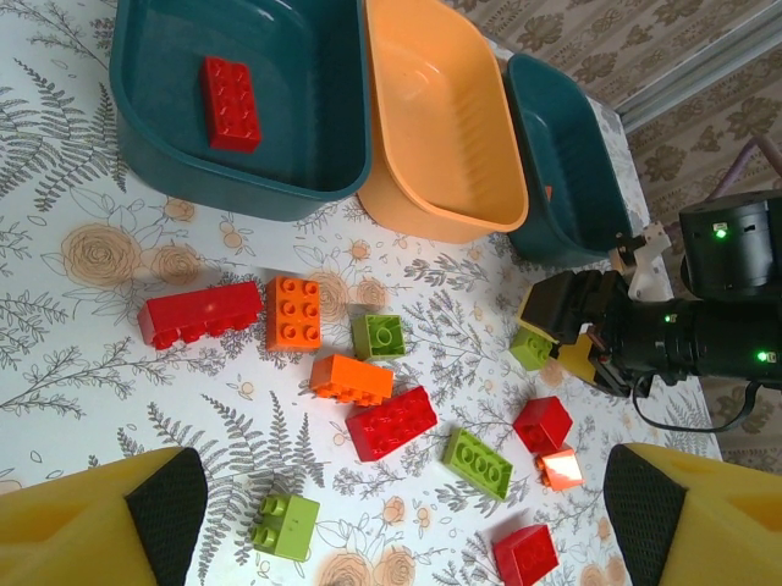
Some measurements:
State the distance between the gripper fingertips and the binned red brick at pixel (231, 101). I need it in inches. 12.5in
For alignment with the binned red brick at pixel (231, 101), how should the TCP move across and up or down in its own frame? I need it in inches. left: 4.7in and up: 1.9in
